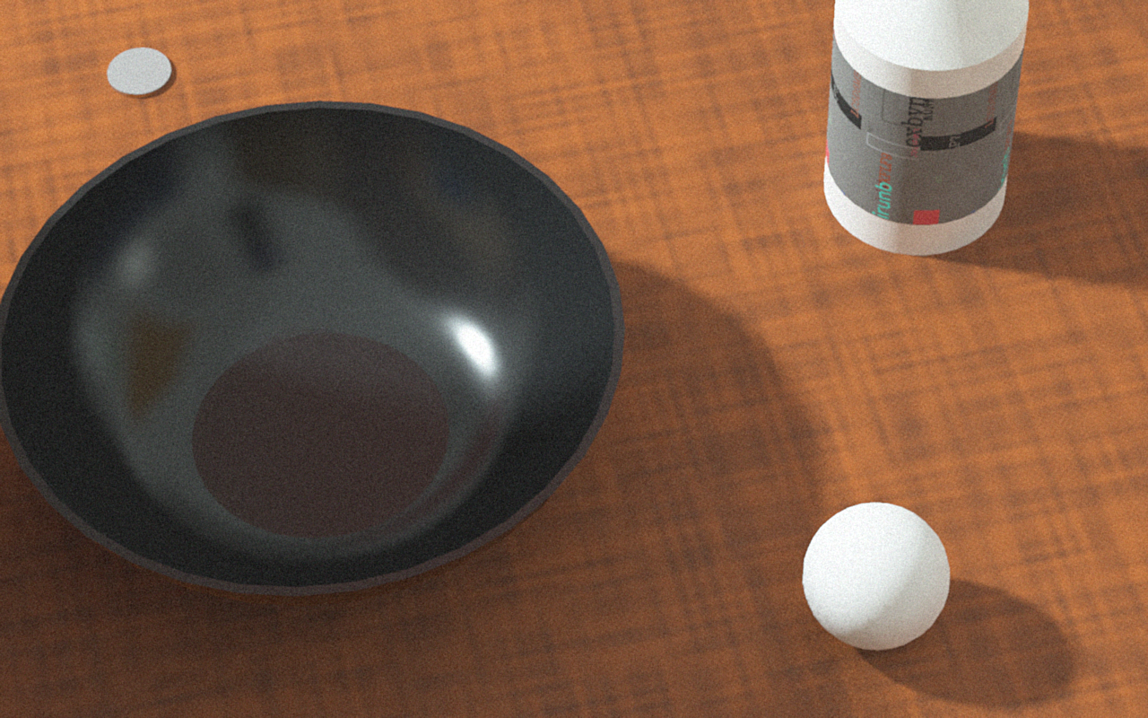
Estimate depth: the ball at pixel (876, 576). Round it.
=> Roughly 97 cm
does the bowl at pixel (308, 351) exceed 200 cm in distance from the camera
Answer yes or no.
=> No
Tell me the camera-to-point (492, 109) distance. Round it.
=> Roughly 114 cm
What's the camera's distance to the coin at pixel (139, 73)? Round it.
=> Roughly 115 cm
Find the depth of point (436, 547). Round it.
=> Roughly 101 cm
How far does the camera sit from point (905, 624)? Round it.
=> Roughly 97 cm
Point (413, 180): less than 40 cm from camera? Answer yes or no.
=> No
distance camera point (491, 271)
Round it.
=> Roughly 106 cm
